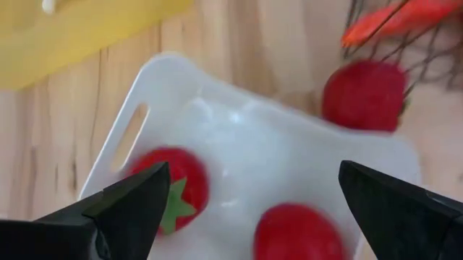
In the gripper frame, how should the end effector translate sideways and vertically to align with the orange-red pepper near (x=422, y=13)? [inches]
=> In the gripper frame, pointing the fingers straight at the orange-red pepper near (x=422, y=13) calls for a shift of 6.0 inches to the right and 3.3 inches up.
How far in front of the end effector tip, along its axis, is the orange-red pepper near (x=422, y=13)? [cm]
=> About 12.9 centimeters along the axis.
